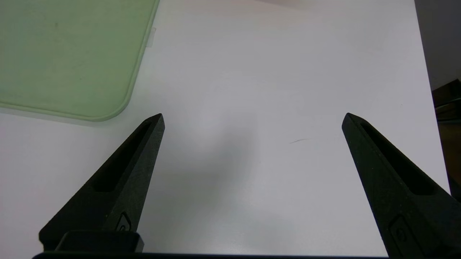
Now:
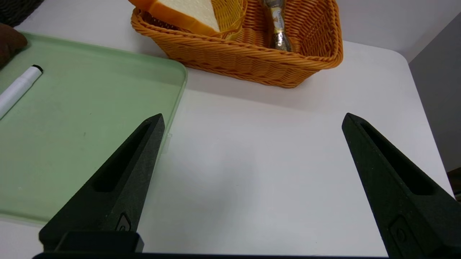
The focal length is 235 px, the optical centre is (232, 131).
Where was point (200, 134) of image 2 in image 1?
[186, 29]
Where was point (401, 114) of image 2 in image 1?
[394, 17]
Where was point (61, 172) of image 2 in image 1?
[35, 63]
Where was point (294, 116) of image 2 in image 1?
[285, 14]
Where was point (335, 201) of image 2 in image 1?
[322, 96]
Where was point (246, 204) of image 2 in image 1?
[237, 97]
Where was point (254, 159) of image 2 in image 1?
[244, 55]
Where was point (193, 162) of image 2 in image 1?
[181, 57]
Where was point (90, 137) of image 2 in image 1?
[63, 28]
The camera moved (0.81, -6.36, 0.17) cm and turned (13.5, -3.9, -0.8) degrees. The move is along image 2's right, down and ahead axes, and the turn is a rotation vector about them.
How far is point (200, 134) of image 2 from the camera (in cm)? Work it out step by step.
In image 1: (186, 29)
Lens distortion: small
Without the rotation = (186, 29) rotated by (-13.5, 3.9, 0.8) degrees = (206, 90)
Disparity in y = 90 - 134 = -44 px
Pixels from centre = 90 - 131 = -41 px
Depth = (focal length × move down - pixels from centre × move ahead) / disparity = (235 × (-6.36) - (-41) × 0.17) / (-44) = (-1494.6 - (-6.97)) / (-44) = -1487.63 / (-44) = 33.8 cm
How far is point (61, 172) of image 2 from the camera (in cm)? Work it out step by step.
In image 1: (35, 63)
Lens distortion: small
Without the rotation = (35, 63) rotated by (-13.5, 3.9, 0.8) degrees = (68, 120)
Disparity in y = 120 - 172 = -52 px
Pixels from centre = 120 - 131 = -11 px
Depth = (focal length × move down - pixels from centre × move ahead) / disparity = (235 × (-6.36) - (-11) × 0.17) / (-52) = (-1494.6 - (-1.87)) / (-52) = -1492.73 / (-52) = 28.7 cm
